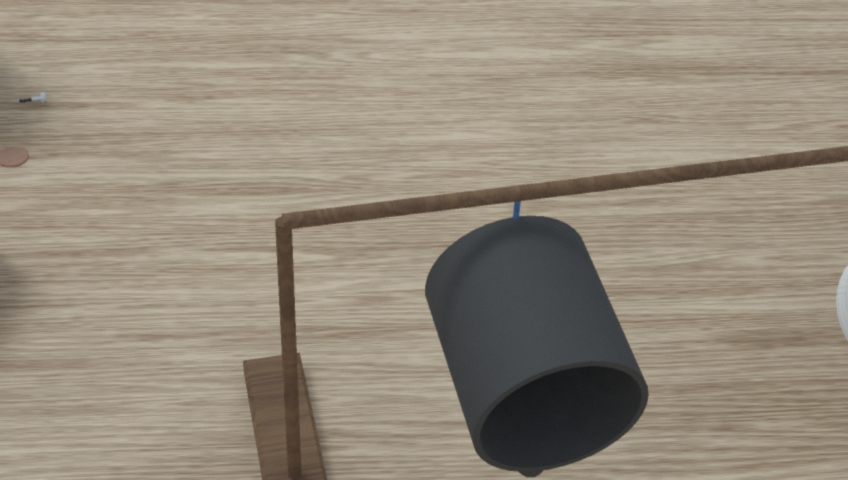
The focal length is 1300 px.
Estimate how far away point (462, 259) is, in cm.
53.6
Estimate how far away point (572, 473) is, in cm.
64.3
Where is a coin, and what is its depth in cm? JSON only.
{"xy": [13, 156], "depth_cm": 80.7}
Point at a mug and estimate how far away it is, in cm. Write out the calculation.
Position in the image: (525, 331)
Edge pixels: (491, 223), (576, 461)
Size in pixels = √((576 - 491)² + (461 - 223)²) = 253 px
Physical size ≈ 10.6 cm
Depth = focal length × physical size / size in pixels = 1300 × 10.6 / 253 = 54.5 cm
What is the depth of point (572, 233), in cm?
55.0
